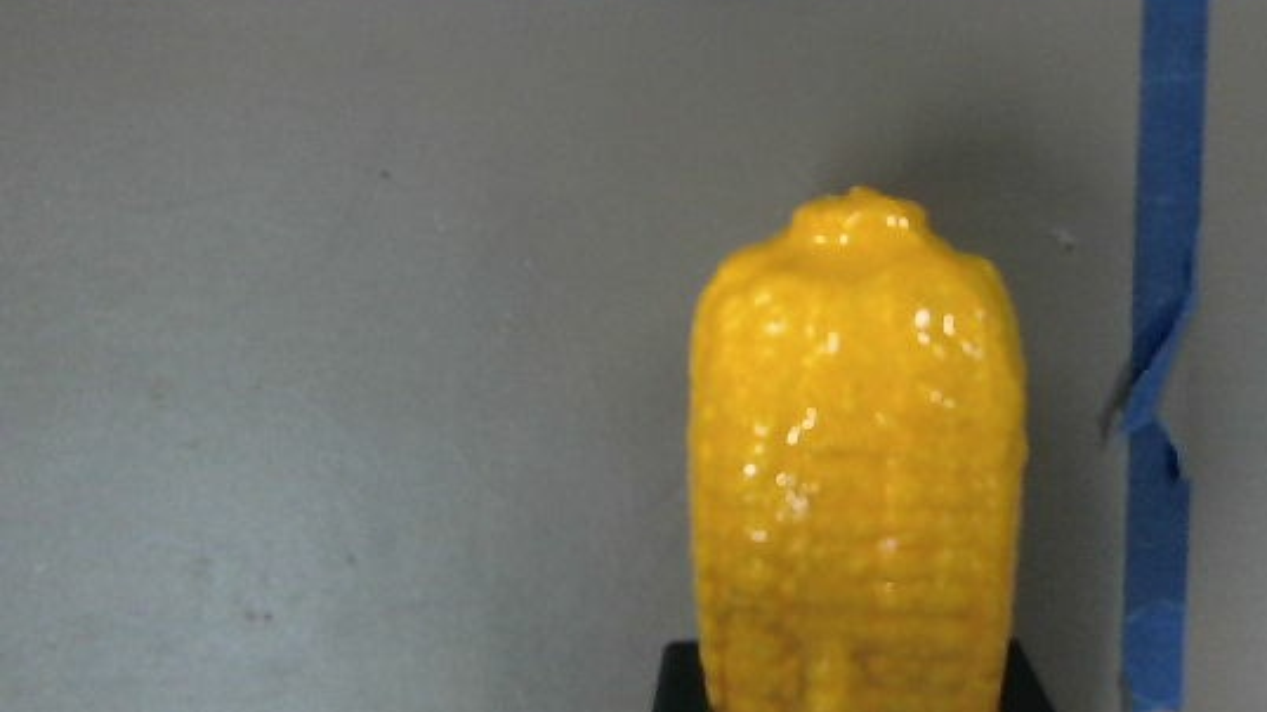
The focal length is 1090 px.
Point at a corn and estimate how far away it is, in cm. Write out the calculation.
Location: (855, 503)
Endpoints: (692, 534), (1020, 534)
Apparent span = 1020 − 692 = 328 px
True span ≈ 4.1 cm
Distance from the camera = focal length × true span ÷ apparent span = 1090 × 4.1 ÷ 328 = 13.6 cm
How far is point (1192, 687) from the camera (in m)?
0.174
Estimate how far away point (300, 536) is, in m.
0.171
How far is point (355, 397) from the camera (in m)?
0.169
